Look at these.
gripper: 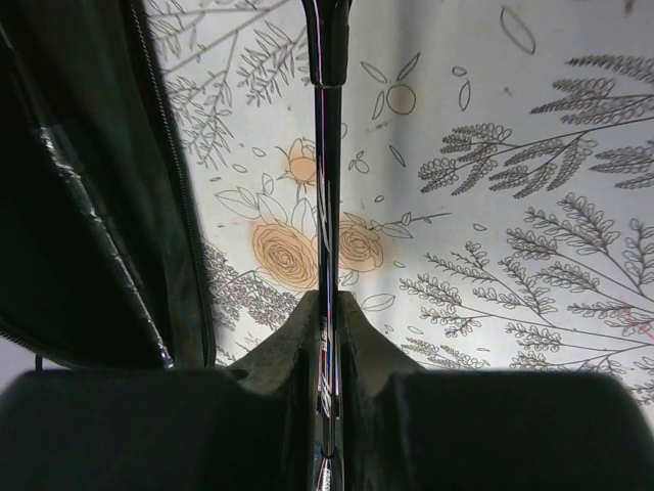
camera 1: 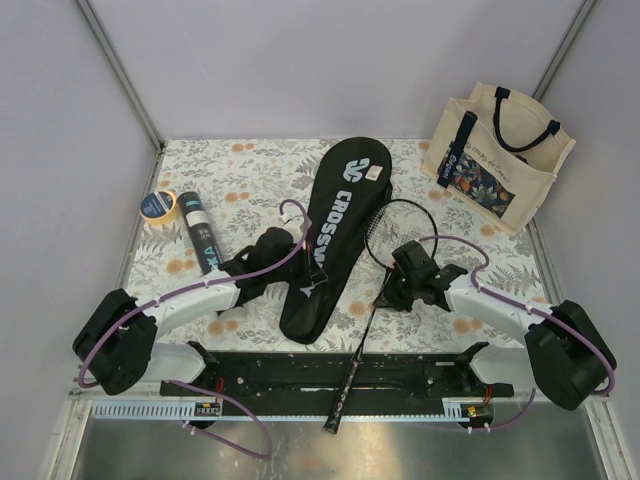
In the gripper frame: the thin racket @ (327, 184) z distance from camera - 12.1 centimetres.
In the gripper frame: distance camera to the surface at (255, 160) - 16.4 centimetres.
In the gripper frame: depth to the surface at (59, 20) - 14.2 centimetres.
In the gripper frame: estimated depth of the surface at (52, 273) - 16.8 centimetres.
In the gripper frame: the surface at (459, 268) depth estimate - 14.6 centimetres.
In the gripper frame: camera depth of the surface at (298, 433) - 7.4 centimetres.
